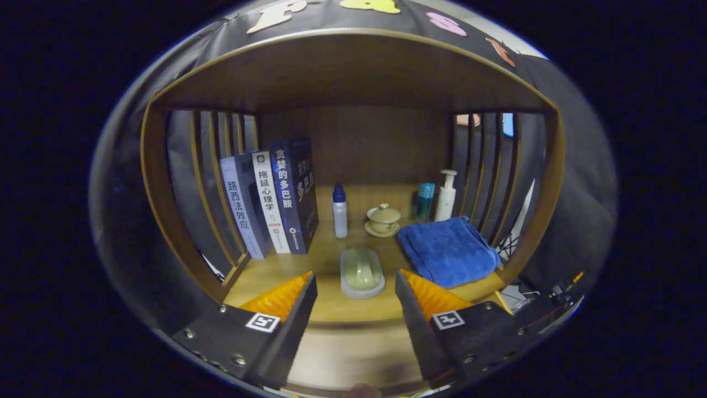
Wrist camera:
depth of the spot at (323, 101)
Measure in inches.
Around 13 inches.

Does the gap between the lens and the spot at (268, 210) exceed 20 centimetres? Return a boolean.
True

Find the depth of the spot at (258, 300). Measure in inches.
It's 3 inches away.

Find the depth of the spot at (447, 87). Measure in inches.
Somewhere near 8 inches.

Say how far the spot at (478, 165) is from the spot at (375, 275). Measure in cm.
I get 36 centimetres.

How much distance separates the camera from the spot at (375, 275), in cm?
About 28 centimetres from the camera.

